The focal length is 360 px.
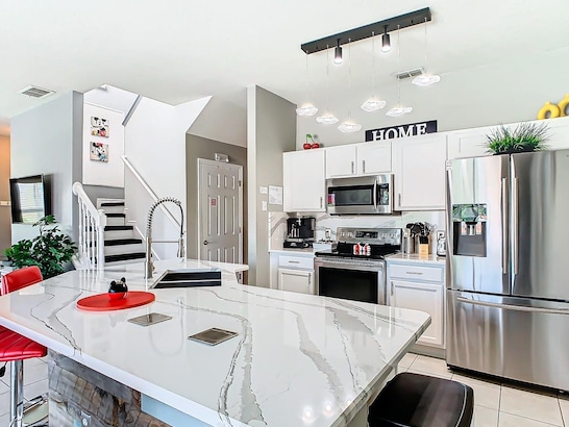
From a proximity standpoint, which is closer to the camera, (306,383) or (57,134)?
(306,383)

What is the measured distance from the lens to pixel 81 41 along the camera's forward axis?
9.97 feet

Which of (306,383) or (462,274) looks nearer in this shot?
(306,383)

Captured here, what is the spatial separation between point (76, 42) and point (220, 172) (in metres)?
2.78

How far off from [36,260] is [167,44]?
9.03 feet

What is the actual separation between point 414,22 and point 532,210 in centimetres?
167

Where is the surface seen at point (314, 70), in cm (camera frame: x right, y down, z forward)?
(30, -144, 366)

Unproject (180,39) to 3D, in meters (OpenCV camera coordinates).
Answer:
(-0.86, -1.44, 3.00)

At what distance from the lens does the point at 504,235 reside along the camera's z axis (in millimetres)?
2827

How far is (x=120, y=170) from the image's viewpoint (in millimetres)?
6338

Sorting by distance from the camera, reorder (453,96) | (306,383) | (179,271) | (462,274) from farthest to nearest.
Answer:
(453,96) > (462,274) > (179,271) > (306,383)

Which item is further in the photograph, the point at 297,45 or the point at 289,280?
the point at 289,280

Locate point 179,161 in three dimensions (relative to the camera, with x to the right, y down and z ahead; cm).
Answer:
(-147, -72, 504)

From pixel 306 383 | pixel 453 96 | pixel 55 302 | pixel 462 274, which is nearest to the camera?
pixel 306 383

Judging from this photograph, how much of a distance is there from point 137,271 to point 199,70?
214 centimetres

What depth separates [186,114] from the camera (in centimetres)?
487

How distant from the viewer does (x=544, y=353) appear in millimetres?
2701

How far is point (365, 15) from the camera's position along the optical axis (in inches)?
106

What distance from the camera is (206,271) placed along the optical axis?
2467 mm

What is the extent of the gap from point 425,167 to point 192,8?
8.19 ft

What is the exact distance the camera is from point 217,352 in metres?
1.08

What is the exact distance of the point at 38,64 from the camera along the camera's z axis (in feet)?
11.5

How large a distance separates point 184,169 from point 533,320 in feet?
13.8
